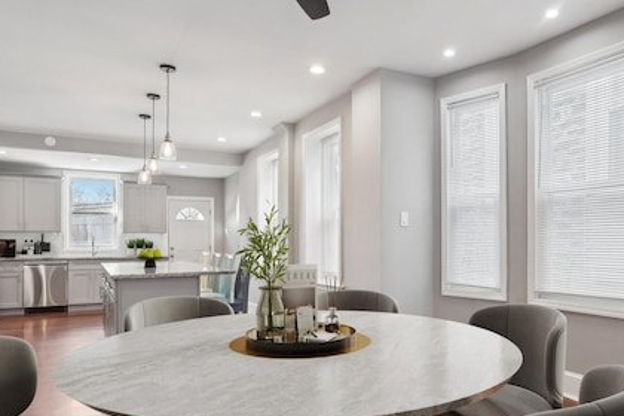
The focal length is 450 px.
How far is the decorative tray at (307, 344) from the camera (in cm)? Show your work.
Edge pixels: (244, 344), (353, 339)
Physical size ~ 35.7 cm
Size in the image = sqrt((353 - 244)**2 + (344 - 339)**2) = 109 px
Depth = focal length * physical size / size in the image = 450 * 35.7 / 109 = 147.4 cm
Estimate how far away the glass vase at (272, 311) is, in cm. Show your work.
Edge pixels: (269, 285), (270, 336)
Physical size ~ 18.5 cm
Size in the image = sqrt((270 - 269)**2 + (336 - 285)**2) = 51 px
Depth = focal length * physical size / size in the image = 450 * 18.5 / 51 = 163.2 cm
